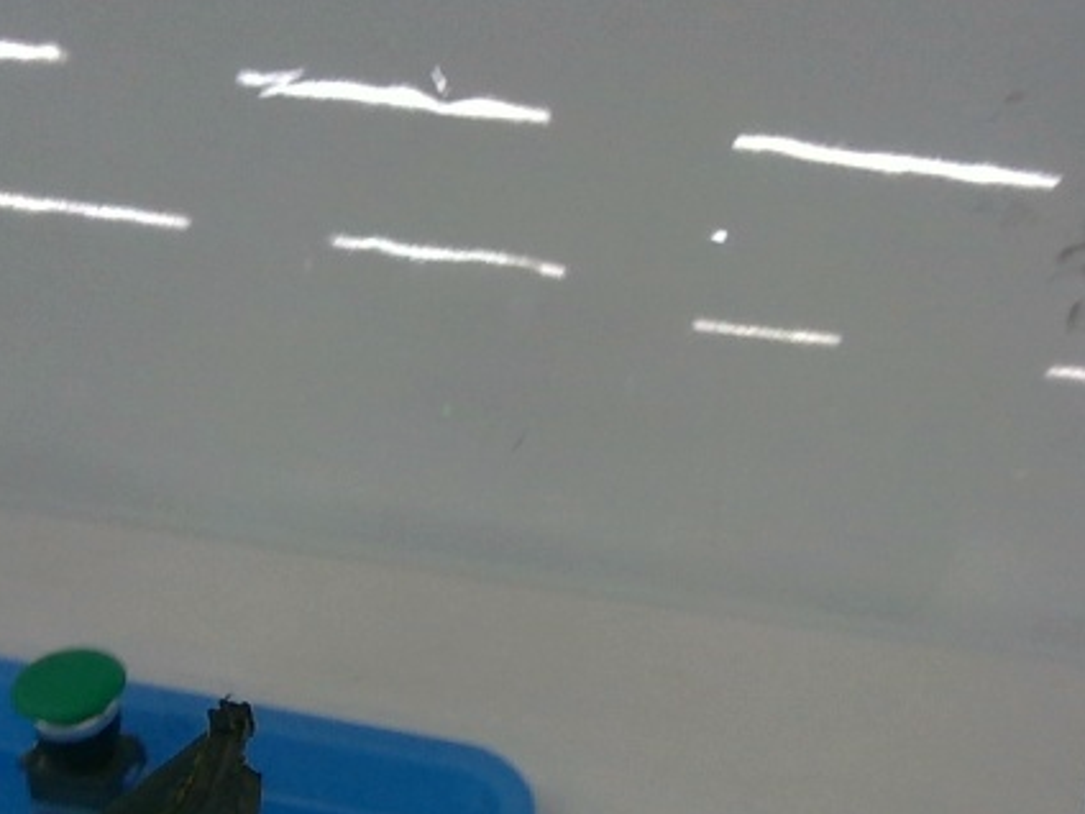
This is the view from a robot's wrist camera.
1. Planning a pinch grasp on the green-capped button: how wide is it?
About 1.5 inches.
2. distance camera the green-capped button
About 14.3 inches.
